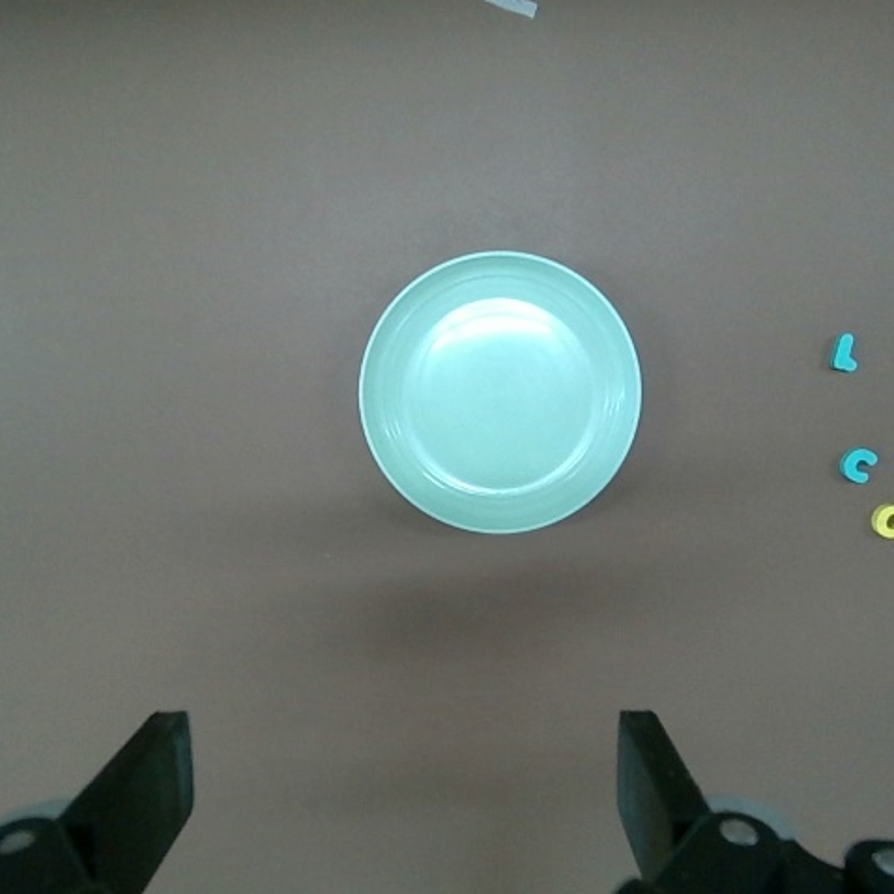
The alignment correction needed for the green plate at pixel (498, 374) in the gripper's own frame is 42mm to the right and 87mm up.
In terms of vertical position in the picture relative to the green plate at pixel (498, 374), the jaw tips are further down.
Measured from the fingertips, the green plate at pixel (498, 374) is 380mm away.
